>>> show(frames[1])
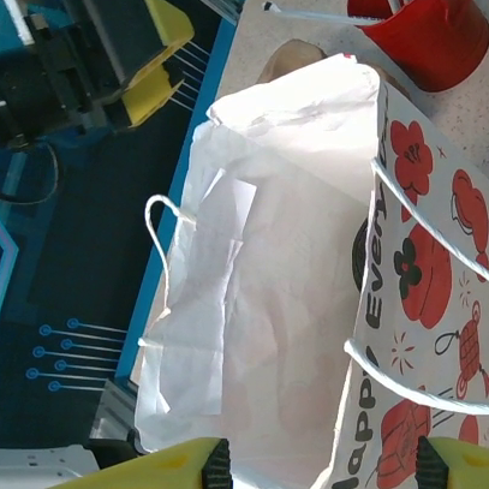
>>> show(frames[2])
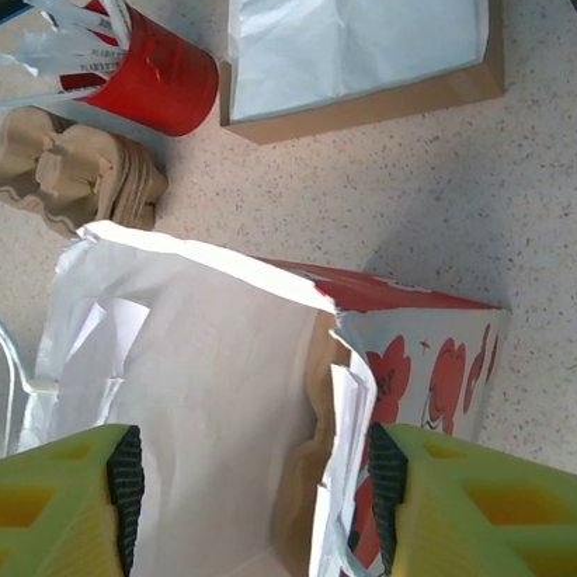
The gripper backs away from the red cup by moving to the right.
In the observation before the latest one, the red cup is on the right.
